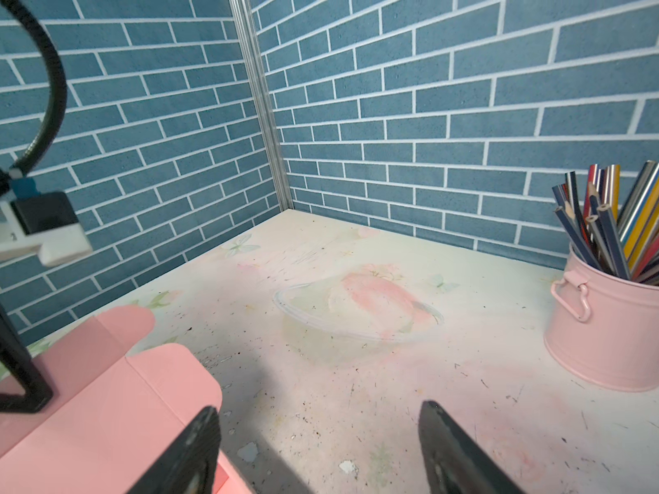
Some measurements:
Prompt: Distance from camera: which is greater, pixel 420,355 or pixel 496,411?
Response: pixel 420,355

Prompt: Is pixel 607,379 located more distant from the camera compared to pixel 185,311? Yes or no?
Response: no

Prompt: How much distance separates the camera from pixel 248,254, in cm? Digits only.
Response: 64.7

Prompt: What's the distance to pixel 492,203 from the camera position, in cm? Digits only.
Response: 49.7

